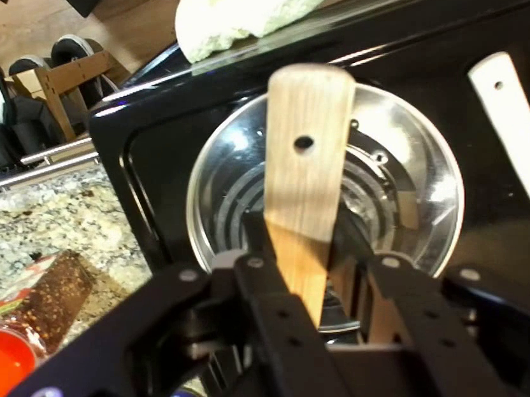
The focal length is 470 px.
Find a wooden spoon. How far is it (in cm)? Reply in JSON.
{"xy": [312, 88], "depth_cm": 14.2}
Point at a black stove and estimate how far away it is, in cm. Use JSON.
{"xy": [408, 32], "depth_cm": 33.1}
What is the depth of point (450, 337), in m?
0.091
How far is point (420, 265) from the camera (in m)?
0.375
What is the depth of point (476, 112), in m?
0.352
